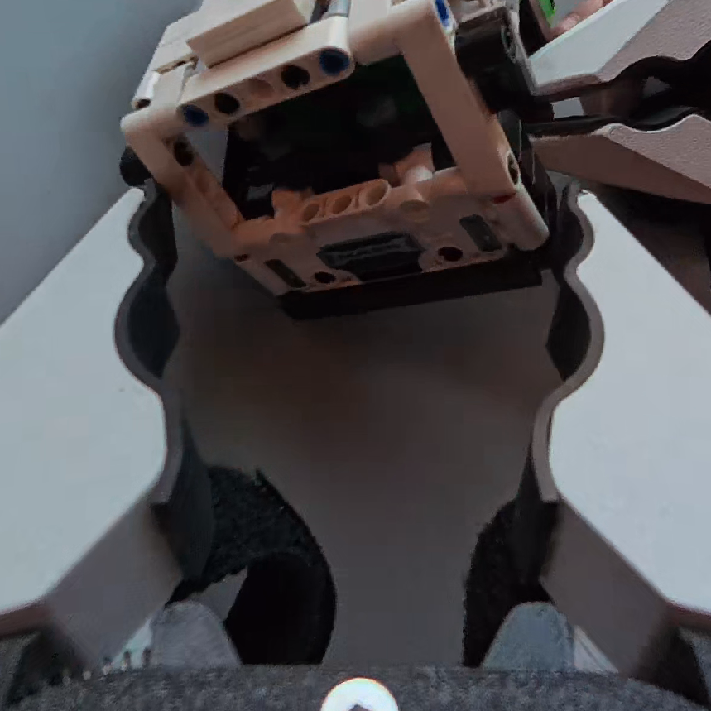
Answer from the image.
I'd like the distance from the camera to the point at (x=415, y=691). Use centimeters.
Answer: Maybe 5.6 centimeters.
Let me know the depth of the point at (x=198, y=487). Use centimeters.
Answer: 8.3 centimeters, roughly.
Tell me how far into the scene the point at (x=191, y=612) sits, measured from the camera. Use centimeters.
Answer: It's roughly 6.6 centimeters from the lens.
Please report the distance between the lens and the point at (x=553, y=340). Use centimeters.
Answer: It's roughly 11.4 centimeters from the lens.
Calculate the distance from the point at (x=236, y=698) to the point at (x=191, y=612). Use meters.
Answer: 0.012 meters
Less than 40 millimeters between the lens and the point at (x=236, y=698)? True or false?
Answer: false
